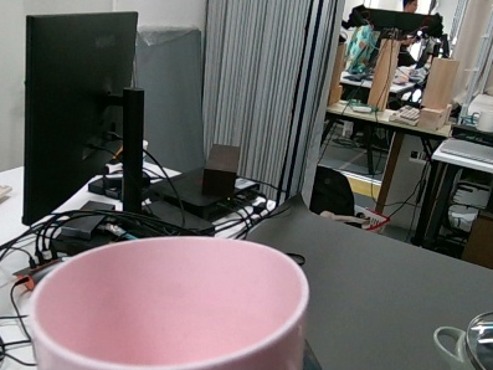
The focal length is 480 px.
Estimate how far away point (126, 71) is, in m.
1.073
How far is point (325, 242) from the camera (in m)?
1.145
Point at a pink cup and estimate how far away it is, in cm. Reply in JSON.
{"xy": [169, 338], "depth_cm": 15.3}
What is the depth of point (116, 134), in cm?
102.7
